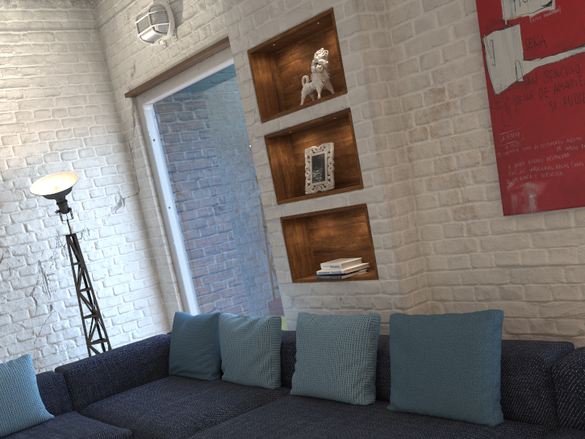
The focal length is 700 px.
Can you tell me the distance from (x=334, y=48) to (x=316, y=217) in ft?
2.87

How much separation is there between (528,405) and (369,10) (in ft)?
6.10

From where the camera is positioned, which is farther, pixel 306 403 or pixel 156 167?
pixel 156 167

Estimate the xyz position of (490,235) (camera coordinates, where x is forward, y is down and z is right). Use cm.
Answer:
(311, 7, 86)

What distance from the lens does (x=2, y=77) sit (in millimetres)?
5053

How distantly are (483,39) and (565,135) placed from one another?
52cm

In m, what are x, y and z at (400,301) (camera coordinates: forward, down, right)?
(3.34, 0.39, 0.52)

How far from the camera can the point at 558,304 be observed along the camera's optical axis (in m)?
2.90

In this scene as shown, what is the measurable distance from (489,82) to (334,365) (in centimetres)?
133

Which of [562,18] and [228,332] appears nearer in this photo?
[562,18]

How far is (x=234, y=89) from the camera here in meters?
4.53

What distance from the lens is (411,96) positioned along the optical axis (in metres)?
3.34

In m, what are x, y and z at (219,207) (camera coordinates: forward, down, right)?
(4.90, -0.07, -0.50)

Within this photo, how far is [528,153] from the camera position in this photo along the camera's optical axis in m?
2.88

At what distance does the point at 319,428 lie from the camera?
278 cm

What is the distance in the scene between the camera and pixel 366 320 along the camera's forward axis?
3055 millimetres

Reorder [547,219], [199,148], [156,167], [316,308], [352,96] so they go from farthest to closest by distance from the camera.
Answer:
[156,167] > [199,148] > [316,308] > [352,96] > [547,219]

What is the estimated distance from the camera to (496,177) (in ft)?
10.0

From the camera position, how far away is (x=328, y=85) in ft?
11.9

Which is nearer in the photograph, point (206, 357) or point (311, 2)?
point (311, 2)

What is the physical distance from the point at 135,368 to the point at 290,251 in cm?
127

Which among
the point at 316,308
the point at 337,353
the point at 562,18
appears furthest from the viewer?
the point at 316,308

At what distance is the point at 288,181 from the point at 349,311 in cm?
83
